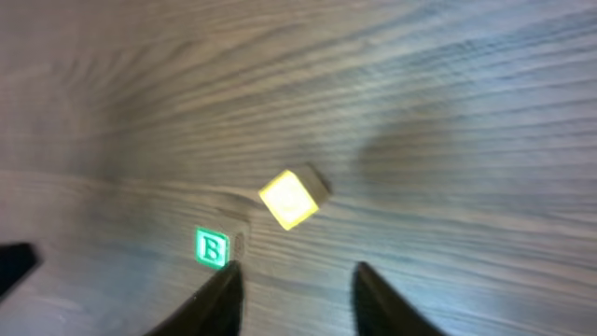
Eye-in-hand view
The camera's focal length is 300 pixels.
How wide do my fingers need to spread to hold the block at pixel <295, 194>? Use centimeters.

From the image, the width of the block at pixel <295, 194> is estimated at 4.0 centimeters.

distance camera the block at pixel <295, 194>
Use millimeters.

The block at pixel <295, 194> sits 193 millimeters from the camera.

